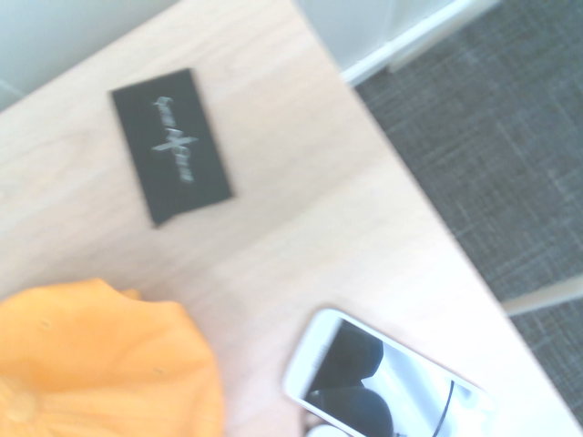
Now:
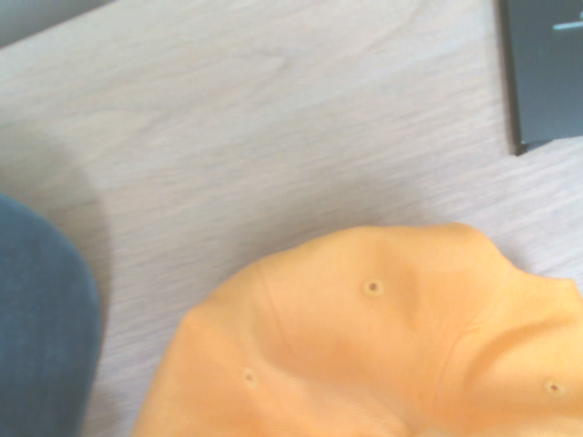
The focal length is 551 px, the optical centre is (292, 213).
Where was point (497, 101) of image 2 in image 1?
[140, 198]
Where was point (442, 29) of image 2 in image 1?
[99, 160]
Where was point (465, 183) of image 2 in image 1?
[130, 252]
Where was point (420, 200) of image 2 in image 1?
[103, 268]
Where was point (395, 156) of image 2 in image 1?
[83, 242]
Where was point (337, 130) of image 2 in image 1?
[43, 232]
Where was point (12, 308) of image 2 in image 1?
out of view
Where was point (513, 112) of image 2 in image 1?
[151, 202]
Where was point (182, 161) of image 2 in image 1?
out of view
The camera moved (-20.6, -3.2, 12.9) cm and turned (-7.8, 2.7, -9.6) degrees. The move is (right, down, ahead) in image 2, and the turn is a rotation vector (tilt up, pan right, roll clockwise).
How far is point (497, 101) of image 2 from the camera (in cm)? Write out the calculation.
In image 1: (140, 198)
Lens distortion: small
Without the rotation = (140, 198) rotated by (7.8, -2.7, 9.6) degrees = (120, 93)
Parallax in x = 120 - 497 = -377 px
Pixels from centre = 120 - 292 = -172 px
Depth = (focal length × move right - pixels from centre × move ahead) / parallax = (551 × (-20.6) - (-172) × 12.9) / (-377) = (-11350.6 - (-2218.8)) / (-377) = -9131.8 / (-377) = 24.2 cm
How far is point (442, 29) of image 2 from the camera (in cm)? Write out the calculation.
In image 1: (99, 160)
Lens distortion: small
Without the rotation = (99, 160) rotated by (7.8, -2.7, 9.6) degrees = (82, 46)
Parallax in x = 82 - 442 = -360 px
Pixels from centre = 82 - 292 = -210 px
Depth = (focal length × move right - pixels from centre × move ahead) / parallax = (551 × (-20.6) - (-210) × 12.9) / (-360) = (-11350.6 - (-2709)) / (-360) = -8641.6 / (-360) = 24.0 cm
